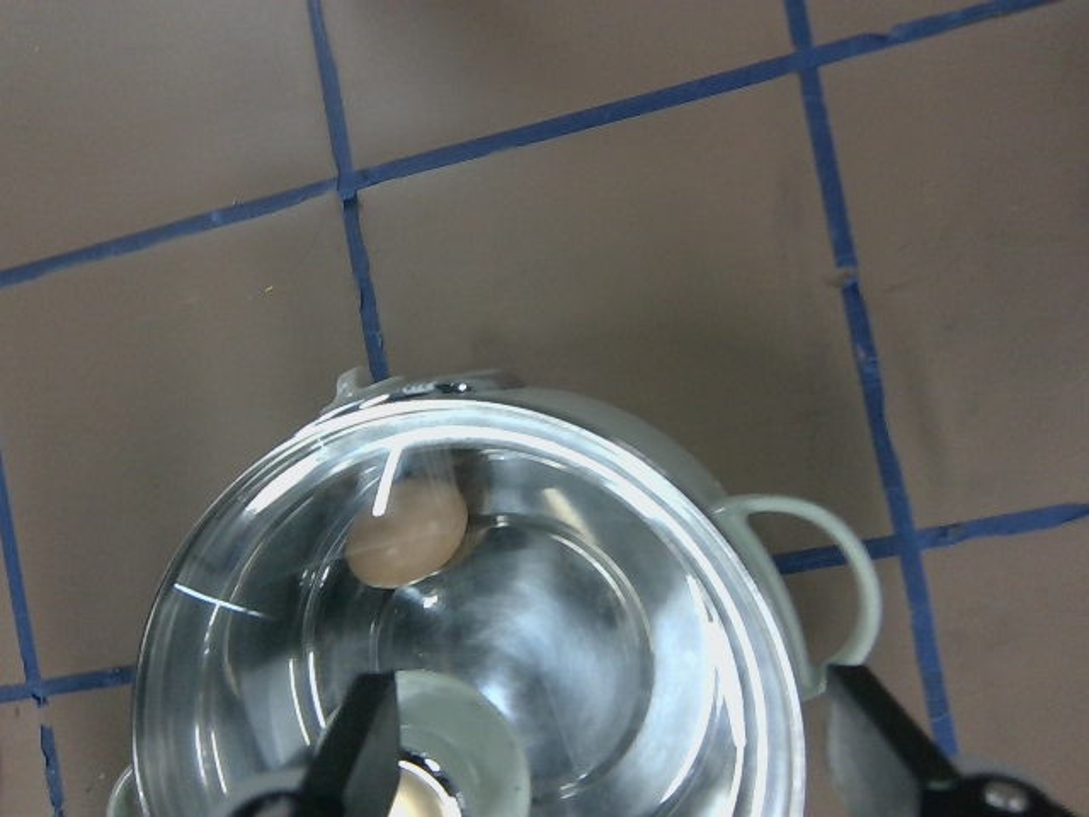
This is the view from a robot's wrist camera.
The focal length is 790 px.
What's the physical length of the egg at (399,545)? Somewhere around 6.0 cm.
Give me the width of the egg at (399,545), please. Probably around 3.6 cm.
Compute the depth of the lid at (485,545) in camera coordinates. I'd estimate 36.2 cm.
